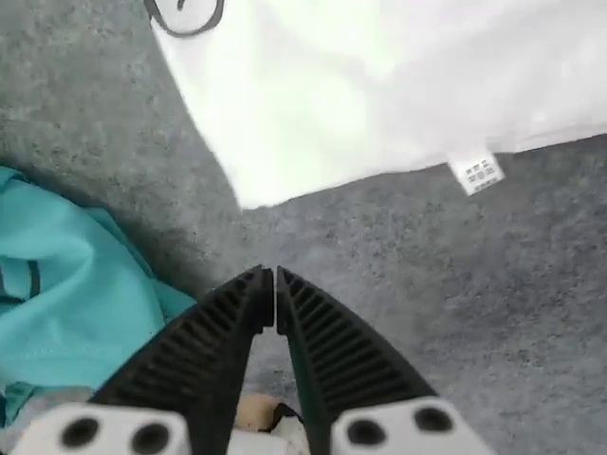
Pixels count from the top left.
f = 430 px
The real-world distance between the point at (80, 182) and the point at (591, 117) is approximately 8.3 inches.
The real-world distance between the point at (239, 76) and the point at (356, 224) is approximately 3.4 inches.
The real-world distance between the point at (112, 348) and the point at (14, 32) is approximately 5.5 inches.
